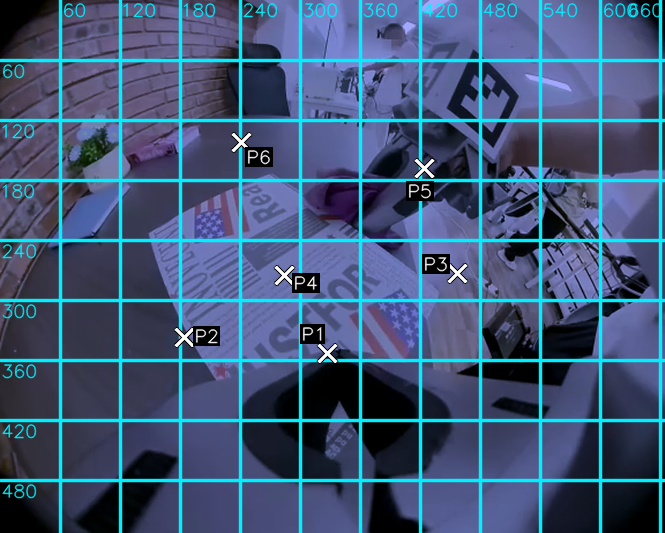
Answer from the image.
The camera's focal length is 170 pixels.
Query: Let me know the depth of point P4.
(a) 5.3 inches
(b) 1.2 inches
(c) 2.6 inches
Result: a
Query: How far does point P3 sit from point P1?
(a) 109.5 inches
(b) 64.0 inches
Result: b
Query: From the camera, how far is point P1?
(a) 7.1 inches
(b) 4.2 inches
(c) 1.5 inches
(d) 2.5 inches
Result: b
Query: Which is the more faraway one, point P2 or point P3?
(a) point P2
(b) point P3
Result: b
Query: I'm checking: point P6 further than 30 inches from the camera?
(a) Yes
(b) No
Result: b
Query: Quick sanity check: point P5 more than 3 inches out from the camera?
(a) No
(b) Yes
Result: b
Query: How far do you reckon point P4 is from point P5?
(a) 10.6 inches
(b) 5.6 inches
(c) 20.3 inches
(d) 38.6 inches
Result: b
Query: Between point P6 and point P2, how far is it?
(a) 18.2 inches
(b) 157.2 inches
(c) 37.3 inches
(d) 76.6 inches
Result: a
